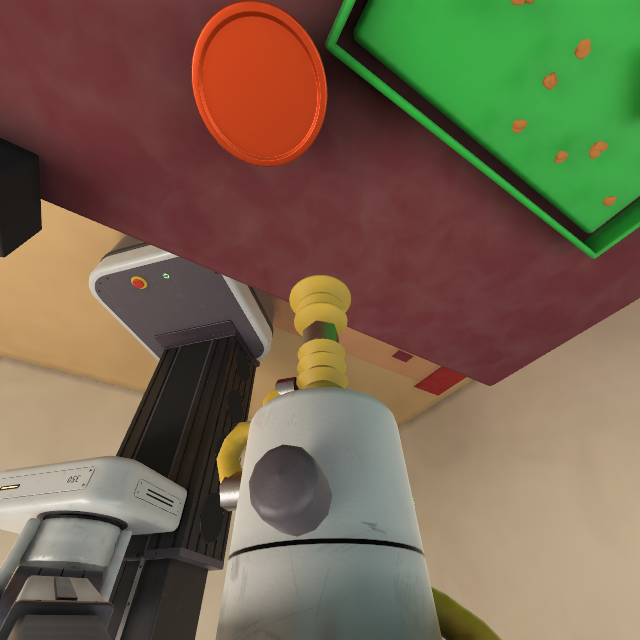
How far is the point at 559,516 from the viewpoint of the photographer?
48.75 inches

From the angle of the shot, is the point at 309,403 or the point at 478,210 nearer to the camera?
the point at 309,403

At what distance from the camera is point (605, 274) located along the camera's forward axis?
404mm

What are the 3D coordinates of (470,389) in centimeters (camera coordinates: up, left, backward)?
(-41.0, -88.7, -180.7)

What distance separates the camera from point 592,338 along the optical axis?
1360mm

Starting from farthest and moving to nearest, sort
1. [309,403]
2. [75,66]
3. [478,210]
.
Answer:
[478,210] → [75,66] → [309,403]

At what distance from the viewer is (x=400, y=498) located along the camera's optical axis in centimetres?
6.0

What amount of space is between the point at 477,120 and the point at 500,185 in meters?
0.06

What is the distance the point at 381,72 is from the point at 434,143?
0.08m

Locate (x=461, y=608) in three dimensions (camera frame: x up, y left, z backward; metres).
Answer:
(-0.053, -0.026, -0.056)

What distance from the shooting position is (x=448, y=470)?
174.3 cm

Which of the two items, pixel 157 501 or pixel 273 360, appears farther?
pixel 273 360

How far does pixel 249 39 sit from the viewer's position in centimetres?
19.7

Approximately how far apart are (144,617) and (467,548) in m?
1.49

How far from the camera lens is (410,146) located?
295 mm

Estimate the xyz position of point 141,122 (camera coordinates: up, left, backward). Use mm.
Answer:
(179, 162, -278)

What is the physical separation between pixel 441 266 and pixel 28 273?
5.229ft

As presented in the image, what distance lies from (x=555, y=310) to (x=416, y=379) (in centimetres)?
141.4

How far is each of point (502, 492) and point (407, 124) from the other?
5.674ft

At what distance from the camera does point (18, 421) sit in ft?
4.82

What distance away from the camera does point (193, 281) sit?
0.98m

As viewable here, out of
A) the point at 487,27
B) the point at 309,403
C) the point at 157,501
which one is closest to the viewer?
the point at 309,403

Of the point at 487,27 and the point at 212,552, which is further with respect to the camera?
the point at 212,552
